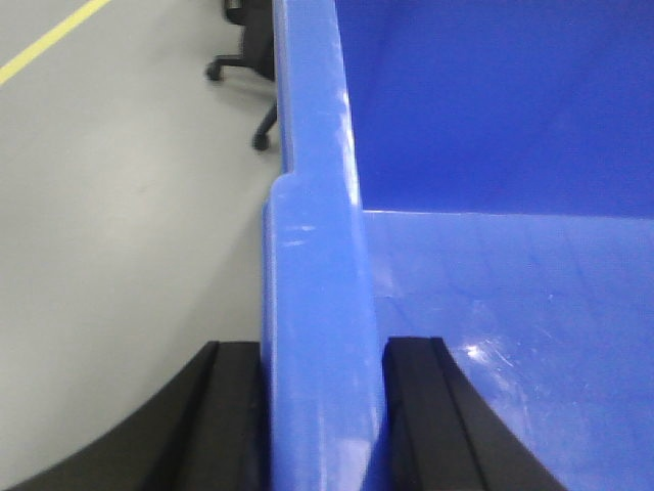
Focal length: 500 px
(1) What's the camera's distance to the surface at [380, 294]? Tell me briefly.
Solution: Close to 30.5 cm.
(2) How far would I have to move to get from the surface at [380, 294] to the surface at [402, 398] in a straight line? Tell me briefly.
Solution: Close to 21.4 cm.
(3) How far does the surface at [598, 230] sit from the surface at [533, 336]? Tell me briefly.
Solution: Looks like 10.3 cm.
